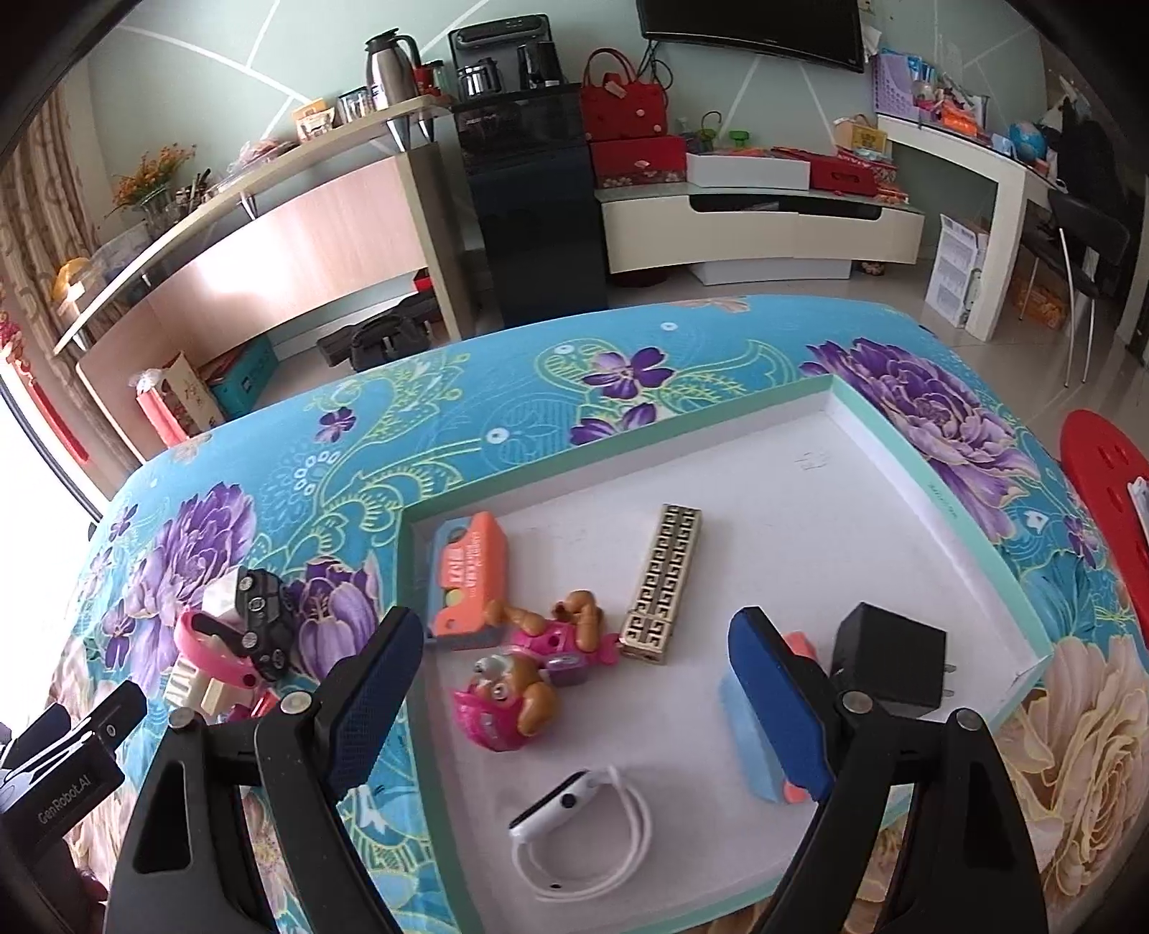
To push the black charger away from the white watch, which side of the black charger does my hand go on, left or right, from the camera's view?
left
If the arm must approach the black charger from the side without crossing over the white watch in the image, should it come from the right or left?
right
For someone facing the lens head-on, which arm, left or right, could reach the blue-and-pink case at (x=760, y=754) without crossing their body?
left
